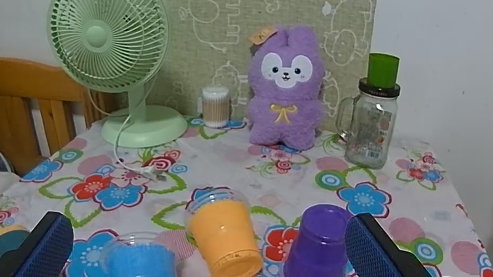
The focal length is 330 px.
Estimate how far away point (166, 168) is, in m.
0.529
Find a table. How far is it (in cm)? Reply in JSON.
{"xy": [396, 182], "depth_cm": 46.2}
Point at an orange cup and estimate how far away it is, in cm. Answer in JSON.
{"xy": [226, 242], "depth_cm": 30.4}
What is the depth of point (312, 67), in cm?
55.6
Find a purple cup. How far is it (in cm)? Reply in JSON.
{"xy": [317, 249], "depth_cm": 27.2}
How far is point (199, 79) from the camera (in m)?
0.698
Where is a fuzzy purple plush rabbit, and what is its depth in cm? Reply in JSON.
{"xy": [284, 92], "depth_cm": 55.3}
